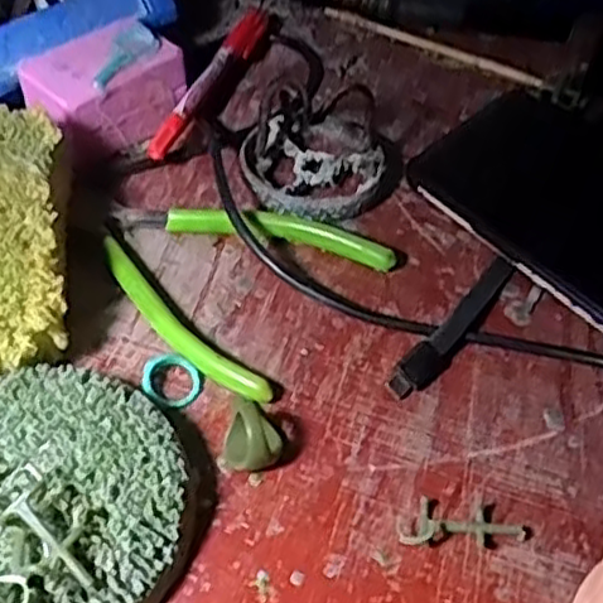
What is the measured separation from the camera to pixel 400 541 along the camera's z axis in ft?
0.895

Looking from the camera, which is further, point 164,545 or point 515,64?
point 515,64

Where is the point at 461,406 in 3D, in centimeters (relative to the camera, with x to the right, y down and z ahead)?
(6.1, 4.0, 31.5)

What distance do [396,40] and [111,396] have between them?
29.8 cm

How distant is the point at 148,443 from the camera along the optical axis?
276 mm

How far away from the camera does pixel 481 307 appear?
1.146 feet

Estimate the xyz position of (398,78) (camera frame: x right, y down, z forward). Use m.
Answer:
(0.053, -0.122, 0.464)

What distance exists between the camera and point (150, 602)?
0.823 ft

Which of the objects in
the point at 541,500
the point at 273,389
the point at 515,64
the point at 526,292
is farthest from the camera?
the point at 515,64

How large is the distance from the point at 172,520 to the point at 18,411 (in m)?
0.068

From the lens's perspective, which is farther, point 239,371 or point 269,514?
point 239,371

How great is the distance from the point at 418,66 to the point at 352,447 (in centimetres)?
25.8

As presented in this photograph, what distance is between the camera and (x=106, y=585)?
0.800 feet

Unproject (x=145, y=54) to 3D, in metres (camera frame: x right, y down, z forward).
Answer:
(-0.074, -0.116, 0.400)

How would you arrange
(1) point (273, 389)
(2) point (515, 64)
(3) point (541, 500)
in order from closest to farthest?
(3) point (541, 500), (1) point (273, 389), (2) point (515, 64)

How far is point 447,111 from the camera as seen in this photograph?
44.8 centimetres

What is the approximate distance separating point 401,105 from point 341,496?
0.787ft

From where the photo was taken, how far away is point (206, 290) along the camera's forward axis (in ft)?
1.161

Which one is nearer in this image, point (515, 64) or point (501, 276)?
point (501, 276)

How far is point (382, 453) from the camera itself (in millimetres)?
300

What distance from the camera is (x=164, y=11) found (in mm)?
442

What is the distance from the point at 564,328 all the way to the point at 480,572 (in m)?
0.119

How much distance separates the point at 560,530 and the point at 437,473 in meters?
0.046
